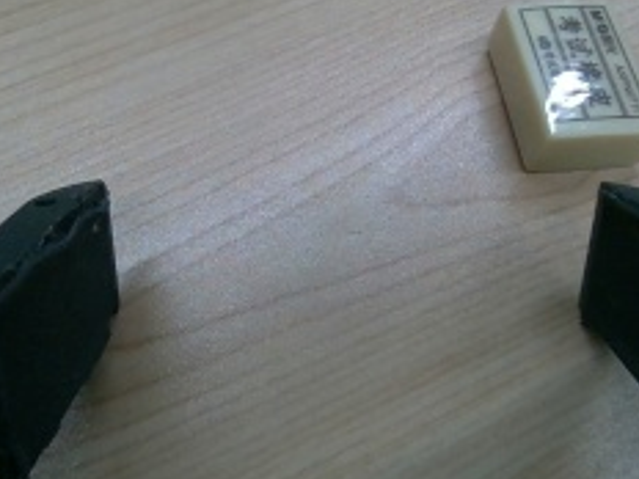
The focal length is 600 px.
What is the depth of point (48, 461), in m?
0.092
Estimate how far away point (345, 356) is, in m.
0.099
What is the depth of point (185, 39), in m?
0.130
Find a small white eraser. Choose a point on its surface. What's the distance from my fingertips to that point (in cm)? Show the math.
Where the fingertips would meet: pixel (343, 221), depth ≈ 11.4 cm
Small white eraser: pixel (577, 97), depth ≈ 10.8 cm
Forward = object depth - fingertip depth = 10.8 - 11.4 = -0.6 cm
Right of the fingertips ≈ 4.2 cm
Down from the fingertips ≈ -2.3 cm
Straight-line distance = sqrt(forward^2 + right^2 + down^2) = sqrt((-0.6)^2 + 4.2^2 + (-2.3)^2) = 4.8 cm
